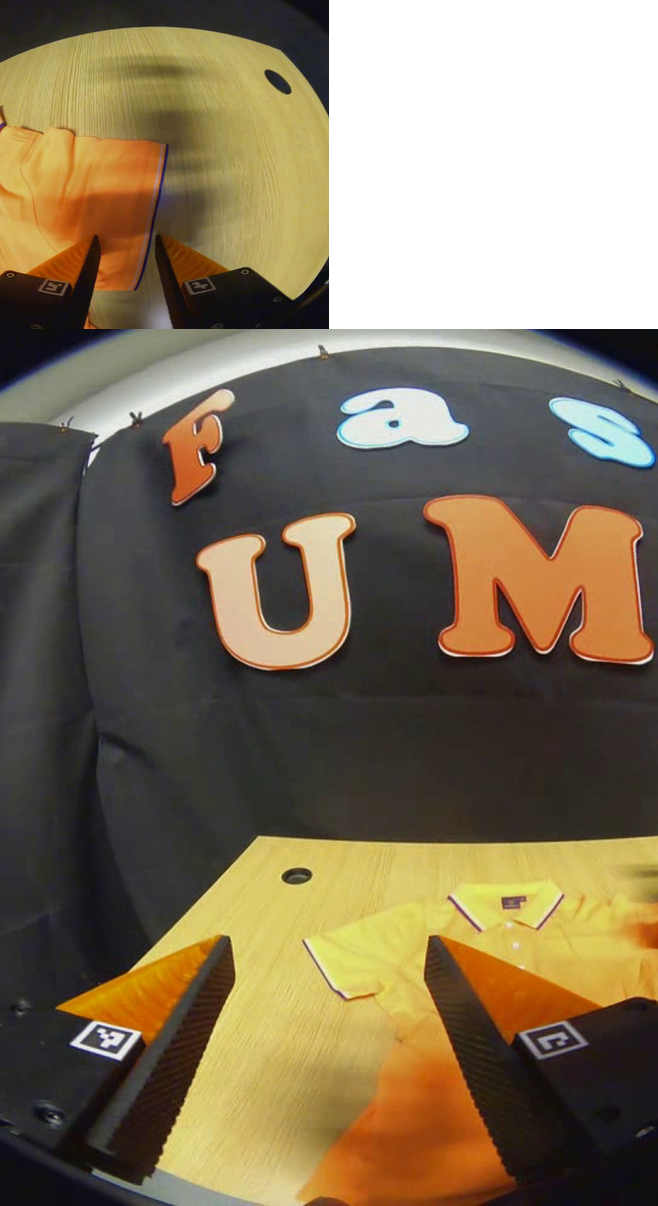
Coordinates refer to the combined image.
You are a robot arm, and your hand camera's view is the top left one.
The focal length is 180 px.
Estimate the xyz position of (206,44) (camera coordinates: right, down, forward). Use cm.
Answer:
(7.8, -20.0, 19.6)

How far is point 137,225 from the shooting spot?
13.6 cm

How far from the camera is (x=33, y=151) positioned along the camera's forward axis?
0.13 m

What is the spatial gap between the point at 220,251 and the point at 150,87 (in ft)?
0.63

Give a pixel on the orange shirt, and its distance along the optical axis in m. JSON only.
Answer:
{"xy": [20, 204], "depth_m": 0.120}

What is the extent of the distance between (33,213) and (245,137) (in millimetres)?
223

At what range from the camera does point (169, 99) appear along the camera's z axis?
0.16 meters

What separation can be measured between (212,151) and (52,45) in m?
0.28

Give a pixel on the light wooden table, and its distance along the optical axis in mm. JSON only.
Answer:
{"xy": [235, 182], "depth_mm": 151}

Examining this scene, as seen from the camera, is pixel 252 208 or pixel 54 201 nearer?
pixel 54 201

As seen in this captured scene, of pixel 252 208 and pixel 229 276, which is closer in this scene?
pixel 229 276

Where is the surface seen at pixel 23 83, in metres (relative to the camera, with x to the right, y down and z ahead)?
(-0.175, -0.126, 0.146)

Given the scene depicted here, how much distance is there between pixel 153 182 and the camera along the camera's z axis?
5.73 inches

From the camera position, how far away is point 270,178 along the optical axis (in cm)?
15.8

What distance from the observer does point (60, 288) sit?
52 mm

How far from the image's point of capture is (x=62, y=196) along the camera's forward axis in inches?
5.12

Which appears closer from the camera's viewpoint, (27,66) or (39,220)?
(39,220)

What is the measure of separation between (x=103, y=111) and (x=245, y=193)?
159 millimetres

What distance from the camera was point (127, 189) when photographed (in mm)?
140
